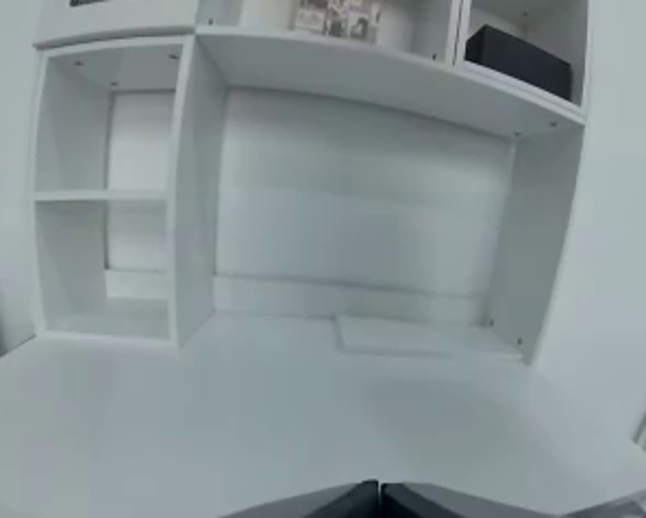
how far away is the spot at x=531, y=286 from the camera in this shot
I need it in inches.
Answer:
about 24.0 in
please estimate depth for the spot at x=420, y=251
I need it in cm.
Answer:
about 76.7 cm
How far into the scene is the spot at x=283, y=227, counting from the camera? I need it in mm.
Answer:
about 751 mm
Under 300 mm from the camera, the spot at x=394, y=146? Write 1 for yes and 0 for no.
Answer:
0
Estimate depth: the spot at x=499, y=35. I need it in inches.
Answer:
about 19.2 in
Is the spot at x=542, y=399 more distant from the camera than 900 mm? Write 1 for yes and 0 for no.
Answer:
0
